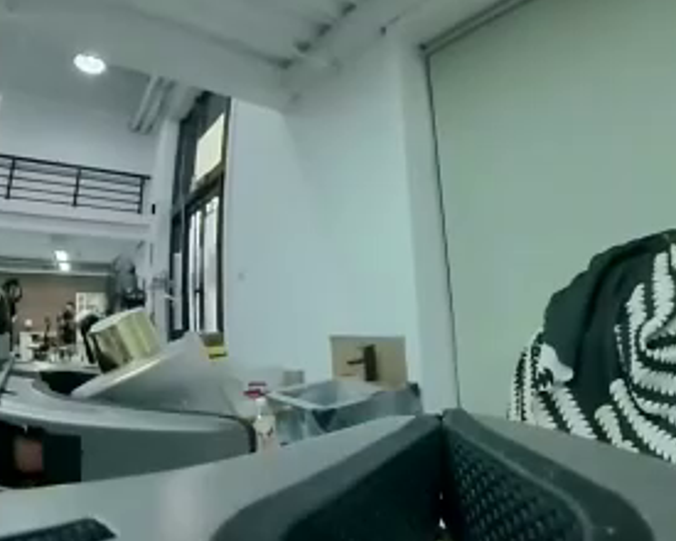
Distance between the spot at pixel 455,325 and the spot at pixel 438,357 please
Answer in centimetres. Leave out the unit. 17.6
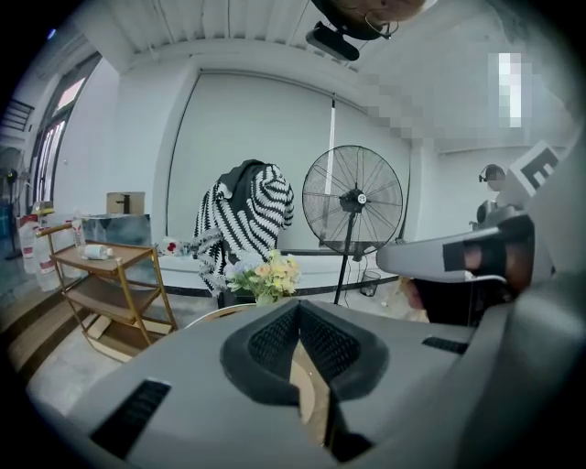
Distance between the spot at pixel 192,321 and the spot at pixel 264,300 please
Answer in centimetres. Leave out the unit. 100.3
